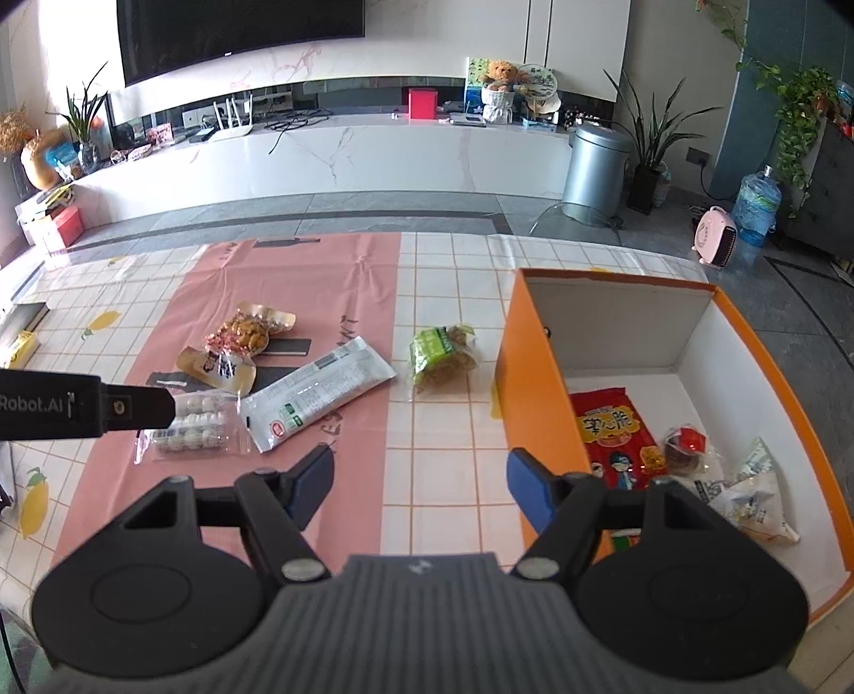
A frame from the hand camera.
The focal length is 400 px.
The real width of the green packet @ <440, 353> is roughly 5cm.
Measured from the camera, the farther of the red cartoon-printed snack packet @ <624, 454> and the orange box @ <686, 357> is the orange box.
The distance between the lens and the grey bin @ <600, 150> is 129cm.
